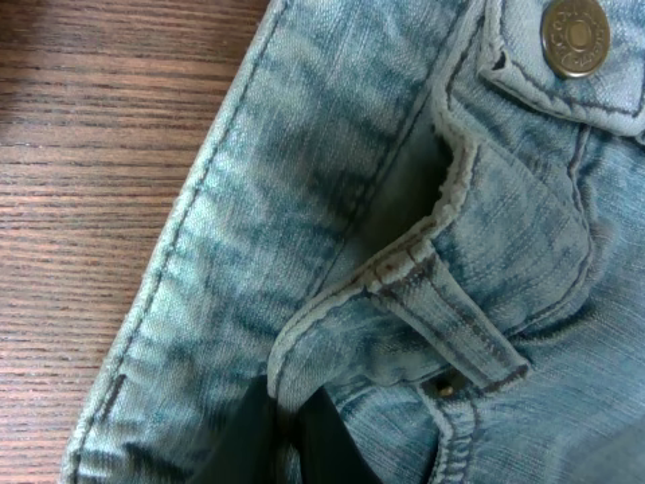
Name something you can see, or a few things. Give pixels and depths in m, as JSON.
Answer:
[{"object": "metal button", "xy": [571, 38], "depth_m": 0.107}]

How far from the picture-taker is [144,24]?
8.3cm

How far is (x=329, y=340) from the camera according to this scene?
11.2cm

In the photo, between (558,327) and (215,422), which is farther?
(558,327)

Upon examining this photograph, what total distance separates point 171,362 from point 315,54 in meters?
0.077

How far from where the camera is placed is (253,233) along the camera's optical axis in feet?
0.325

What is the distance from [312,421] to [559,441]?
0.117 m

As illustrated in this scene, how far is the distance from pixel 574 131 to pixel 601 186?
1.9 centimetres

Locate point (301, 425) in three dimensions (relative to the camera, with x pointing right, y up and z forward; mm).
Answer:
(-3, -30, 71)

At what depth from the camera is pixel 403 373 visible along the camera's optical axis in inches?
4.76

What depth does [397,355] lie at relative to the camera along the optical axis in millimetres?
119

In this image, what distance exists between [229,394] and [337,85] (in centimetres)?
7.7

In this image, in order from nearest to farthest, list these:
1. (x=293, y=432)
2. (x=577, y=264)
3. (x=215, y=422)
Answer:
(x=293, y=432)
(x=215, y=422)
(x=577, y=264)

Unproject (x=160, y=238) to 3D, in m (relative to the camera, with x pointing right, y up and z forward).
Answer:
(-0.036, 0.001, 0.095)

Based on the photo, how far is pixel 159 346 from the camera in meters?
0.099

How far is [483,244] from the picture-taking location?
118 mm

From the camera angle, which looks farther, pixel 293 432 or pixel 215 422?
pixel 215 422

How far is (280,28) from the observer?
90 mm
